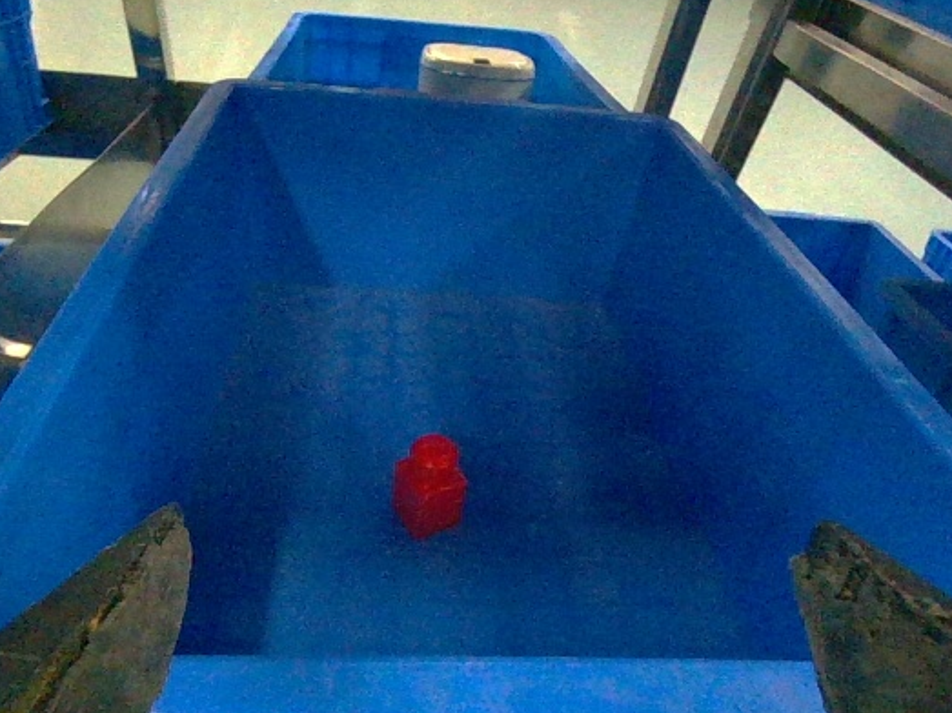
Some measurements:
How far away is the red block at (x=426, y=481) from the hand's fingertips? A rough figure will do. The gap is 31 cm.
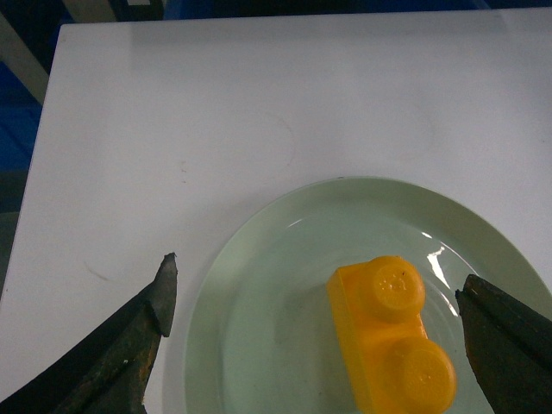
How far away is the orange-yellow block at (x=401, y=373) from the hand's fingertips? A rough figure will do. The gap is 5 cm.
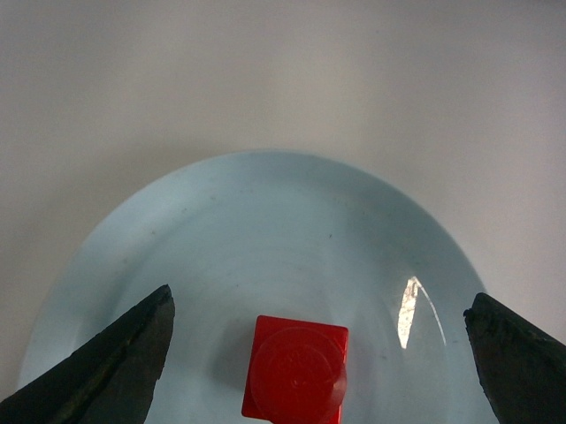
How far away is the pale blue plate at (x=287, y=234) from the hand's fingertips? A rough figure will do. The gap is 7 cm.
